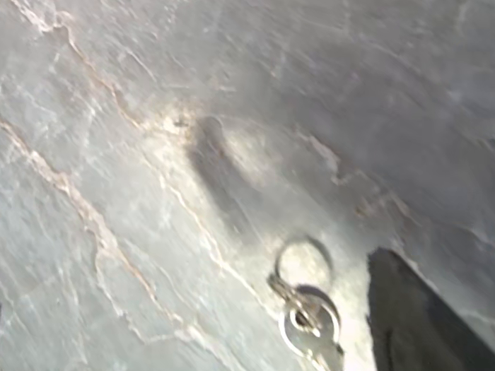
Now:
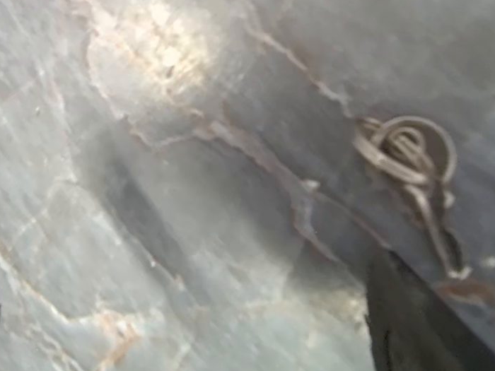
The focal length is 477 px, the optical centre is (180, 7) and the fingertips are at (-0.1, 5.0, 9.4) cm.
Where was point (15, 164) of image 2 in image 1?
[40, 343]
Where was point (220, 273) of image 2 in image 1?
out of view
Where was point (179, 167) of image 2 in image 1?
[166, 360]
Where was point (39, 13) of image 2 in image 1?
[60, 224]
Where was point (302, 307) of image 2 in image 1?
out of view
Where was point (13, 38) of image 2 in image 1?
[39, 241]
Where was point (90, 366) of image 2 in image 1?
out of view
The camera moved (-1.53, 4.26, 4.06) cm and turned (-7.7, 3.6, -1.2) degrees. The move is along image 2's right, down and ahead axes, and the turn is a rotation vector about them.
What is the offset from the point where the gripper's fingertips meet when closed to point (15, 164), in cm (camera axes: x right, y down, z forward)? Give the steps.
Same point in image 1: (40, 343)
Lens distortion: small, but non-square pixels can throw off triangulation
Depth by eye ≈ 12.8 cm
Right of the camera ≈ -4.4 cm
Down from the camera ≈ 3.9 cm
Offset = (right, down, depth) − fingertips = (-4.4, 3.9, 12.8) − (-0.1, 5.0, 9.4) = (-4.3, -1.1, 3.4) cm
Would closing now pinch that exact spot? no
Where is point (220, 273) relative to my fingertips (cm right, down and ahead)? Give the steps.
Same point in image 1: out of view, so can't triangulate
Depth by eye ≈ 11.0 cm
Right of the camera ≈ 0.9 cm
Down from the camera ≈ 5.8 cm
Offset = (right, down, depth) − fingertips = (0.9, 5.8, 11.0) − (-0.1, 5.0, 9.4) = (1.0, 0.8, 1.6) cm
Would closing now pinch that exact spot? maybe
